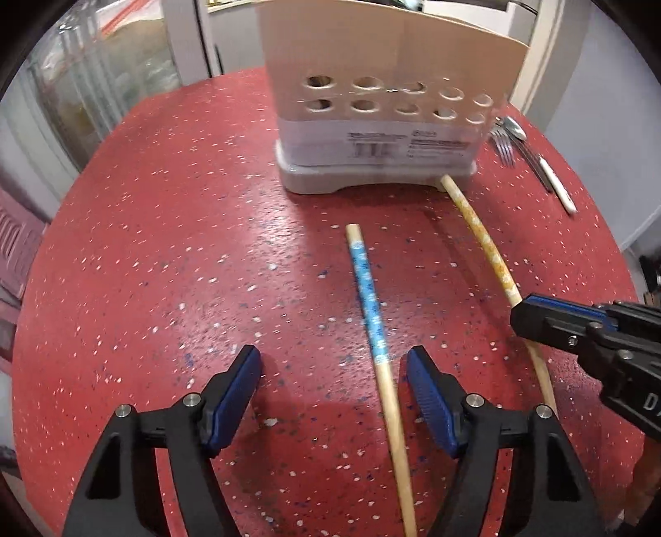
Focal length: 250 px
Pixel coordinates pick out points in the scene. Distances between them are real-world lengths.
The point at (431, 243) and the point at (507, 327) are 2.9 in apart.
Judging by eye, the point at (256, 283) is 5.5 in from the camera.
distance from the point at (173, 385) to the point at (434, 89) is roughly 8.4 in
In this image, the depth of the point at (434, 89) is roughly 3.9 in.
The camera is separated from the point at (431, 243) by 6.0 in.
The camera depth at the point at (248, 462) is 3.8 in.
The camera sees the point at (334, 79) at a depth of 3.8 in.
